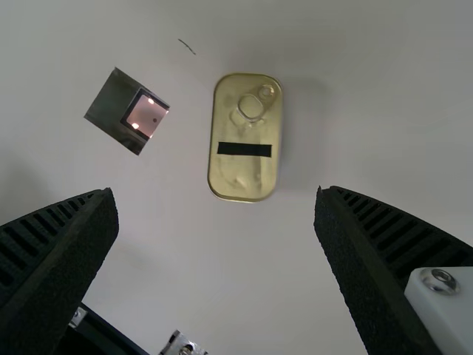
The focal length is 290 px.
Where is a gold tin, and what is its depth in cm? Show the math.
Position in the image: (247, 117)
Endpoints: (240, 201), (250, 74)
Apparent size = √((250 - 240)² + (201 - 74)²) = 127 px
Actual size ≈ 9.8 cm
Distance = focal length × actual size / apparent size = 290 × 9.8 / 127 = 22.4 cm
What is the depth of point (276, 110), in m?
0.220
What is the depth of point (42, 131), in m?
0.298
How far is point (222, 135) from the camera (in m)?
0.225
